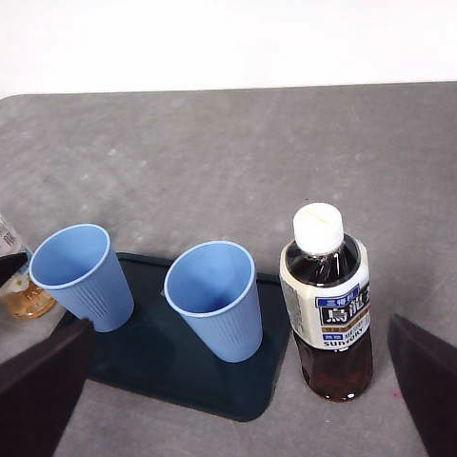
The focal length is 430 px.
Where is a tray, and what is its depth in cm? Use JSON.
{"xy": [153, 356], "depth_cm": 45.4}
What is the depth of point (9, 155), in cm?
80.5
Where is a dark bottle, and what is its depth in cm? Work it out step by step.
Pixel: (325, 262)
Edge pixels: (287, 303), (368, 300)
Span in pixels = sqrt((368 - 287)^2 + (303 - 300)^2) = 81 px
Physical span: about 5.5 cm
Distance from the camera = focal length * physical span / span in pixels = 430 * 5.5 / 81 = 29.2 cm
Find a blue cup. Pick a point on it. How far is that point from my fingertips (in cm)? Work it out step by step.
Where the fingertips would meet: at (244, 330), depth: about 12.3 cm
Blue cup: at (75, 266), depth: about 47.5 cm
Forward = object depth - fingertip depth = 47.5 - 12.3 = 35.2 cm
Right of the fingertips: about -18.3 cm
Down from the fingertips: about 1.3 cm
Straight-line distance = sqrt(forward^2 + right^2 + down^2) = sqrt(35.2^2 + (-18.3)^2 + 1.3^2) = 39.7 cm
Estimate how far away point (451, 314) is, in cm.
42.5
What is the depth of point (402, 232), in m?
0.504
